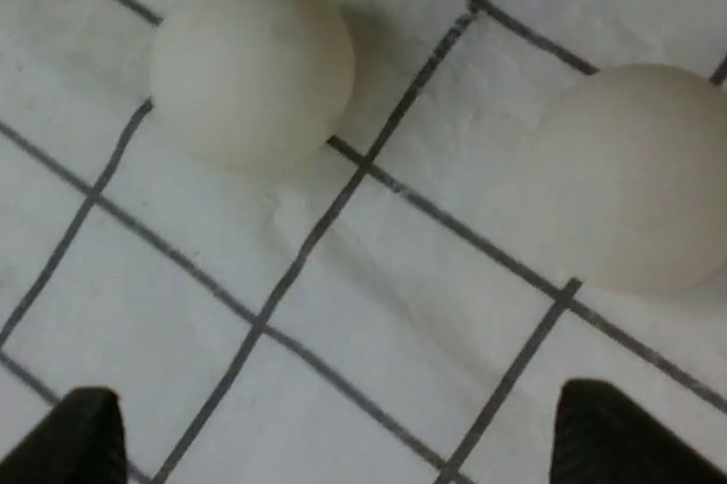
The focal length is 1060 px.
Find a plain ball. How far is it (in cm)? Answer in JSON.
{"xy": [253, 48], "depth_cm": 19.2}
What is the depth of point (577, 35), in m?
0.21
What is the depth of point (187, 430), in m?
0.22
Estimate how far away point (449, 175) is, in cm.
21.4
